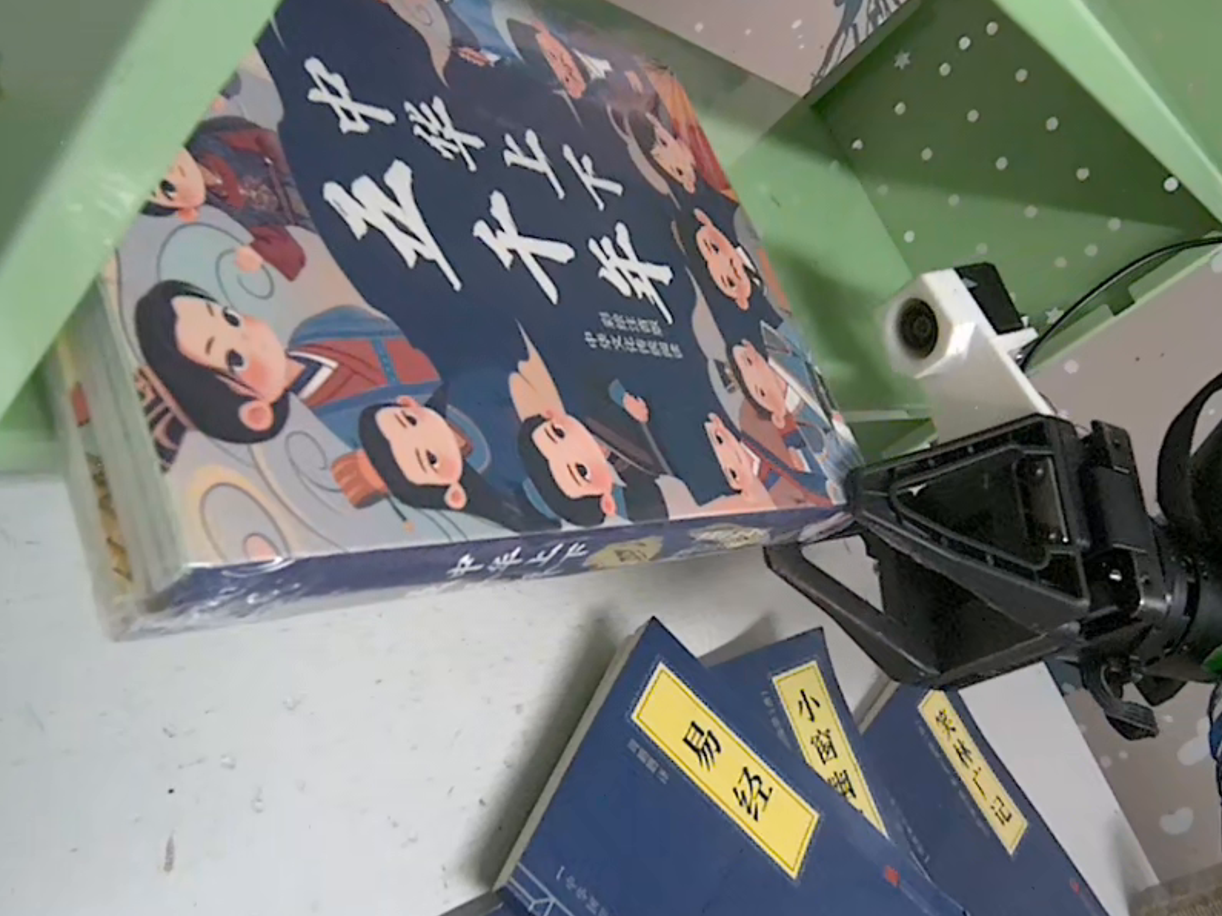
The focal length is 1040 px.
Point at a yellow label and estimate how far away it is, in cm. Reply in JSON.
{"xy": [686, 727], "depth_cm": 41.5}
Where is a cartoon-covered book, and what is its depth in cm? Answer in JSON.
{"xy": [460, 363], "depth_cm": 22.1}
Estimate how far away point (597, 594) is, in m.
0.457
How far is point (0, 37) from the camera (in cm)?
12.8
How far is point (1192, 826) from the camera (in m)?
0.794
